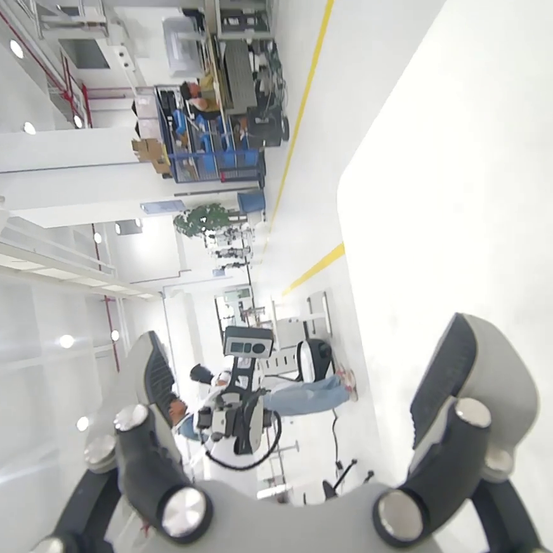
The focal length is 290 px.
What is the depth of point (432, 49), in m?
0.298
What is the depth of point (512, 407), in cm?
7.3
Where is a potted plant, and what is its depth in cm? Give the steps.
Position in the image: (207, 217)
Endpoints: (175, 227), (228, 211)
Apparent size = √((228 - 175)² + (227 - 211)²) = 55 px
True size ≈ 101.5 cm
Distance = focal length · true size / apparent size = 290 · 101.5 / 55 = 535.2 cm
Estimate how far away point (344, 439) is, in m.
3.061
